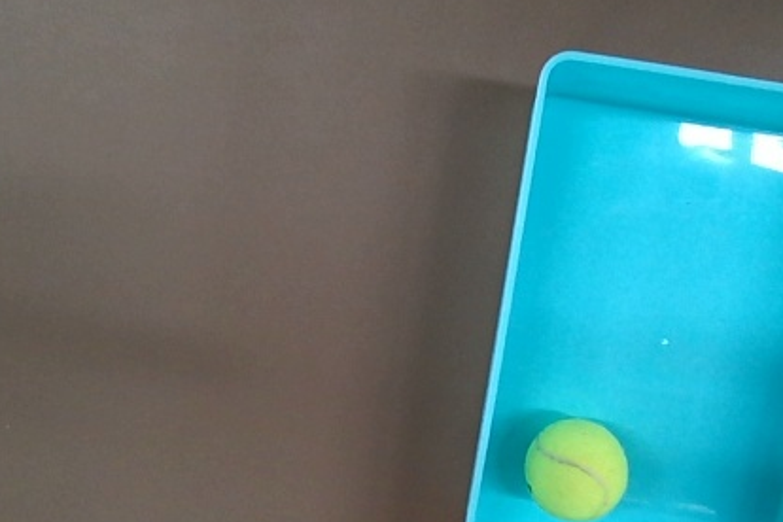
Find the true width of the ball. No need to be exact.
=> 65 mm.
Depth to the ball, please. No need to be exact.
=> 451 mm.
